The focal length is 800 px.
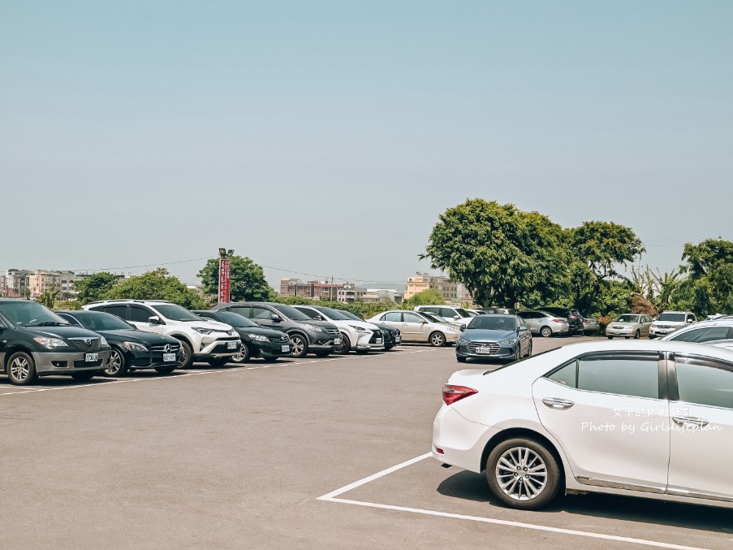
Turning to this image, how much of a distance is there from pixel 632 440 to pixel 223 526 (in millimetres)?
3297

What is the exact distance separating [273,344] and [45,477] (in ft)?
48.3

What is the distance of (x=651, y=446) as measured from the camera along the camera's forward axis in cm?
630

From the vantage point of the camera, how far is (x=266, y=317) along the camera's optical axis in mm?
25419

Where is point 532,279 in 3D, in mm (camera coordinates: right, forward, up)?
(10867, 51813, -268)

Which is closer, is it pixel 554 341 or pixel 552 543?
pixel 552 543

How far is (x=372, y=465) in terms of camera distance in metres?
8.46

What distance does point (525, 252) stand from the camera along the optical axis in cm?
5335

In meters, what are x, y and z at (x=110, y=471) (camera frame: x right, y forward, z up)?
(-2.54, 7.91, -1.95)

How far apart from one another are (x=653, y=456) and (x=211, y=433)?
19.2 ft

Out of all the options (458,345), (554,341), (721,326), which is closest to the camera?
(721,326)

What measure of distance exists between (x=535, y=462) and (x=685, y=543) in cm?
133

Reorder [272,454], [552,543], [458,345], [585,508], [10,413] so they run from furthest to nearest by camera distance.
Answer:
1. [458,345]
2. [10,413]
3. [272,454]
4. [585,508]
5. [552,543]

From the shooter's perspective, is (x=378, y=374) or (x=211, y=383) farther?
(x=378, y=374)

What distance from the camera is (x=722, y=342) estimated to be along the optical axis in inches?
534

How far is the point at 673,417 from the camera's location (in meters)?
6.28

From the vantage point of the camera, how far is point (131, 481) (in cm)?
751

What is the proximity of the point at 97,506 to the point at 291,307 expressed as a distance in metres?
19.9

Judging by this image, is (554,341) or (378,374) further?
(554,341)

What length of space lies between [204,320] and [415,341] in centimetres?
1501

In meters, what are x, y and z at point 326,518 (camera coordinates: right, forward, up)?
(-0.32, 6.34, -1.94)

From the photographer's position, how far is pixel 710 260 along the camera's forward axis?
5542 centimetres

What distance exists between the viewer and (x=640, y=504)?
7119 mm
